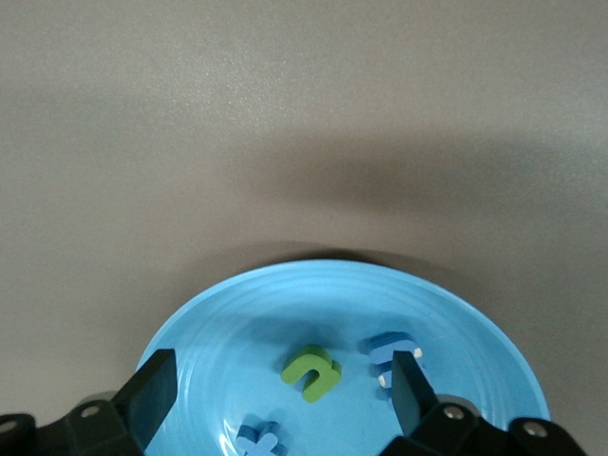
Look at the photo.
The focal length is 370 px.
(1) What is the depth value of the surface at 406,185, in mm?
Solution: 165 mm
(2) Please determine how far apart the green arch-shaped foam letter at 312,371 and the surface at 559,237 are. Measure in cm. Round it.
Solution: 13 cm
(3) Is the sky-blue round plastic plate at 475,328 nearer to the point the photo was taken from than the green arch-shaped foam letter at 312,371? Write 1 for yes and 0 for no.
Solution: 1
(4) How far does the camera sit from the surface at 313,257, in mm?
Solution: 177 mm
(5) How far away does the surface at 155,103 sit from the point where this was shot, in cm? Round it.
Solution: 17 cm
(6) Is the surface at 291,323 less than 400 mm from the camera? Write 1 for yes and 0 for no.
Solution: 1
